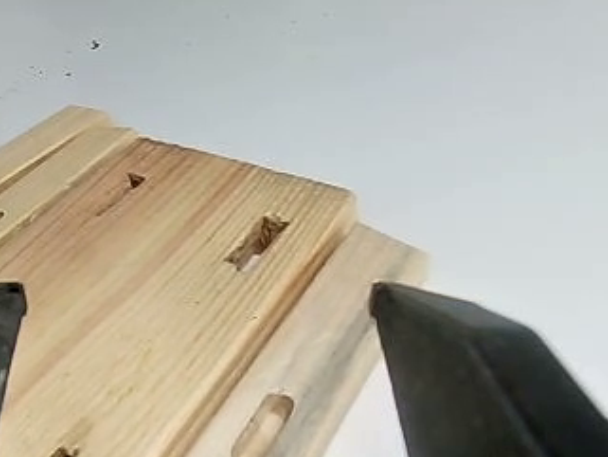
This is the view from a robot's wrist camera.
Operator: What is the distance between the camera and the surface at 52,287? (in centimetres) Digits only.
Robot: 22.4
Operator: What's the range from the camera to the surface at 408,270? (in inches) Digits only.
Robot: 9.0
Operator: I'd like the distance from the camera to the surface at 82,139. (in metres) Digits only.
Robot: 0.314
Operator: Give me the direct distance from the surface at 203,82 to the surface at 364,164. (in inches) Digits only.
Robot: 5.9
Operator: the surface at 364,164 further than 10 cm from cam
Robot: yes
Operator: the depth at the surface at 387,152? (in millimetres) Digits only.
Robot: 320
